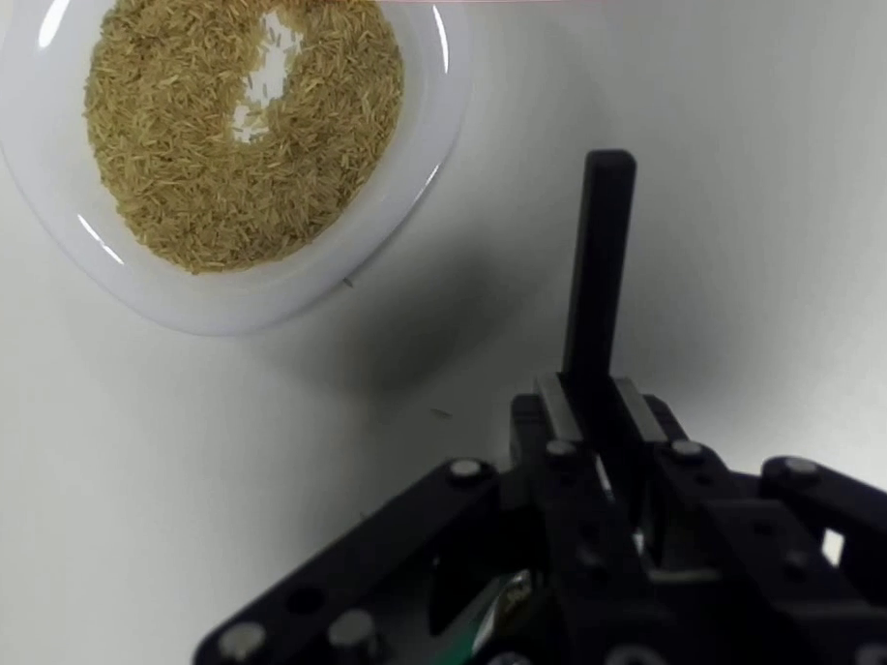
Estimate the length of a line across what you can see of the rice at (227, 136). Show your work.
True size ≈ 15.0 cm
Opposite edges: (89, 136), (391, 136)
Size in the image = 391 − 89 = 302 px
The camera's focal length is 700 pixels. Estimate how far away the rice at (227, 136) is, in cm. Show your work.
Distance = focal length × true size / size in the image = 700 × 15.0 / 302 = 34.8 cm
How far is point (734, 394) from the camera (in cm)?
30.5
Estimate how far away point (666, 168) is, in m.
0.310
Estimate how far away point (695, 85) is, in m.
0.308
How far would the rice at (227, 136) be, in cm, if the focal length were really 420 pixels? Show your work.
Distance = focal length × true size / size in the image = 420 × 15.0 / 302 = 20.9 cm
